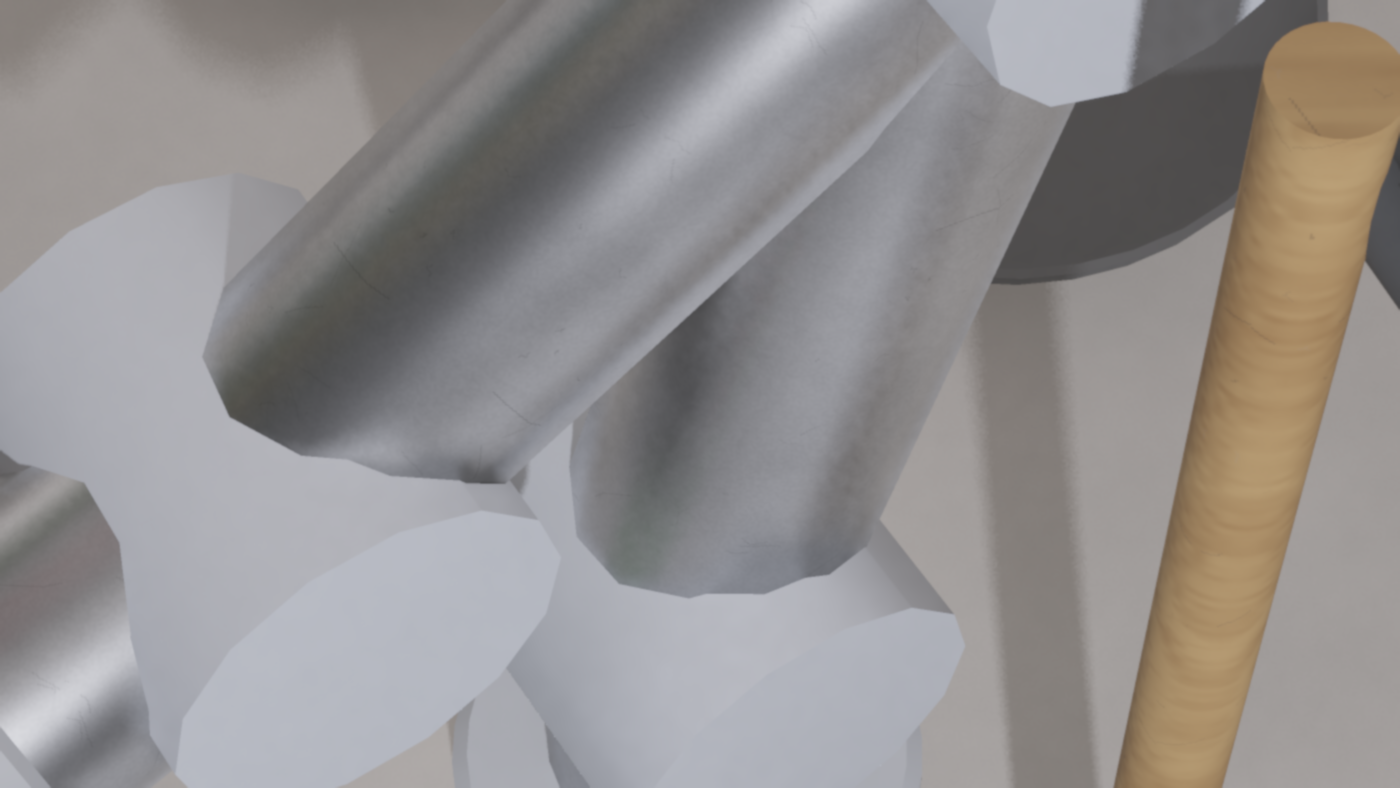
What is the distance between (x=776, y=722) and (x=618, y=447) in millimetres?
73

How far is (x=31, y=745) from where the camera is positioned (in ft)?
2.28

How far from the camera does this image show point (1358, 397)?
3.211 ft

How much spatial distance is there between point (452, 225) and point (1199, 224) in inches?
13.28

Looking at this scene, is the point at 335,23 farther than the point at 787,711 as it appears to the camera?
Yes

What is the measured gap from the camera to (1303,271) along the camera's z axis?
52.6cm

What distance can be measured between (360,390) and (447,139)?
53mm

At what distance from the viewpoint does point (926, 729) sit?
3.040ft

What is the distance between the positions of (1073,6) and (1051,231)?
38.8 centimetres

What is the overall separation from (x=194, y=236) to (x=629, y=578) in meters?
0.12

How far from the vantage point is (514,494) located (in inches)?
28.10

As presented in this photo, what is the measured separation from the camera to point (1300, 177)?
1.664ft

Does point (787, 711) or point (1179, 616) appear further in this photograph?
point (787, 711)

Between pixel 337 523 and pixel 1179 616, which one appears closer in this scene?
pixel 1179 616

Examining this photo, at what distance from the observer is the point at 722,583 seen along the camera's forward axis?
2.500ft

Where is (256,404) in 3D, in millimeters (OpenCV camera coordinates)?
(-87, 2, 694)

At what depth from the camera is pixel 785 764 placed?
2.619 feet

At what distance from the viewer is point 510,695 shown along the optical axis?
2.932 ft

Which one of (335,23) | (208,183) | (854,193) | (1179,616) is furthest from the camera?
(335,23)

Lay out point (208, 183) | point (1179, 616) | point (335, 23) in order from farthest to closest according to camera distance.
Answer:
1. point (335, 23)
2. point (208, 183)
3. point (1179, 616)

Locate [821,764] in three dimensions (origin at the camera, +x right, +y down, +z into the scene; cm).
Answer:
(2.8, 8.5, 81.1)

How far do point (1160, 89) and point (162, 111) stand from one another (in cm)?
29.1

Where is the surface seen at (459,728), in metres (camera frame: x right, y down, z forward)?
(-0.061, 0.084, 0.892)
